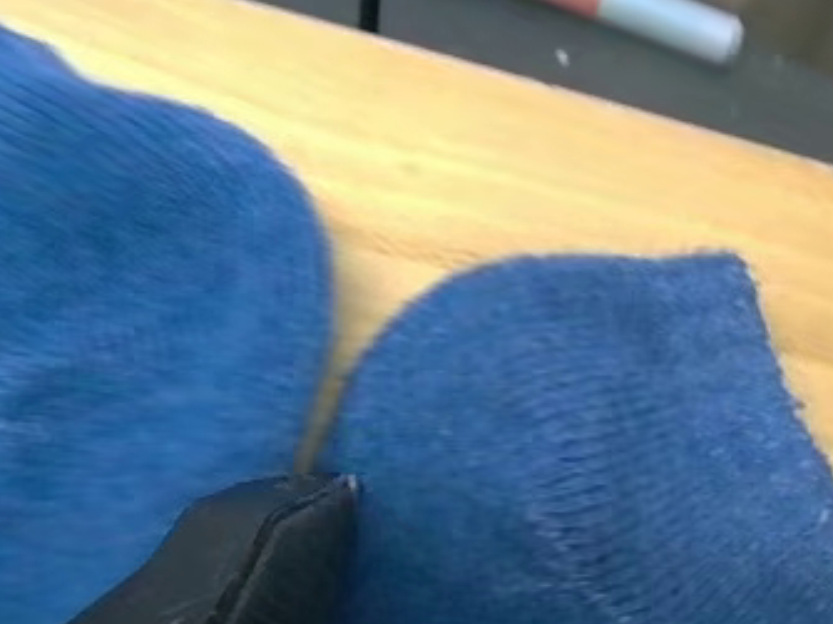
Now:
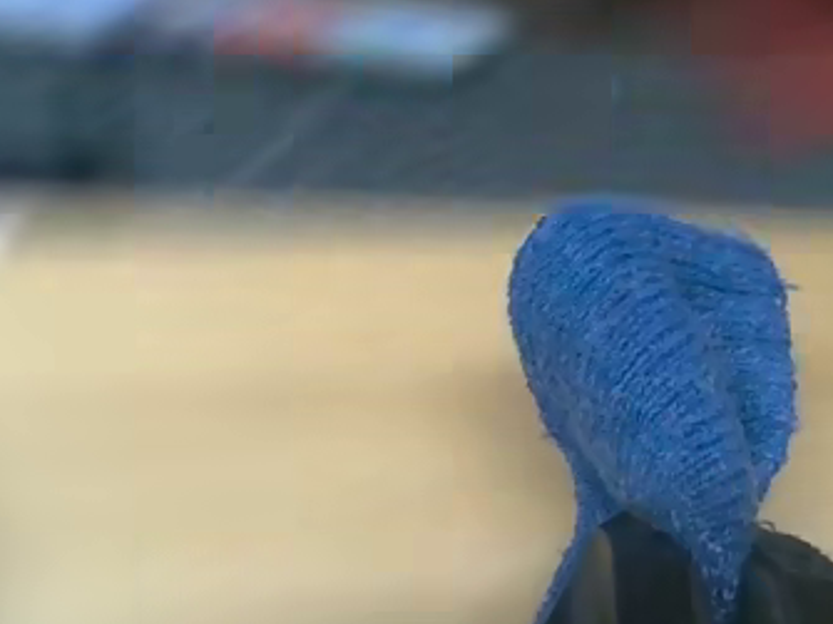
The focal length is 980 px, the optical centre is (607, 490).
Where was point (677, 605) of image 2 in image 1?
on the gripper
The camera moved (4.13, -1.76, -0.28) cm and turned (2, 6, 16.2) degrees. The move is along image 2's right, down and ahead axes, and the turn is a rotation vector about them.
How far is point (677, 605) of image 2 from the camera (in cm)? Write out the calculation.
Match in image 1: it moves with the camera, so can't triangulate
Depth ~ 7.2 cm
